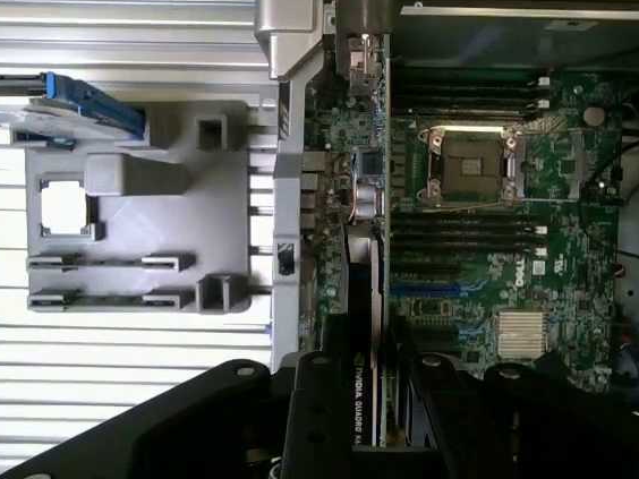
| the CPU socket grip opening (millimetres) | 83 |
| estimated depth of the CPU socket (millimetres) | 417 |
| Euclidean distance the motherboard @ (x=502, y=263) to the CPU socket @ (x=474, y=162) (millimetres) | 99 |
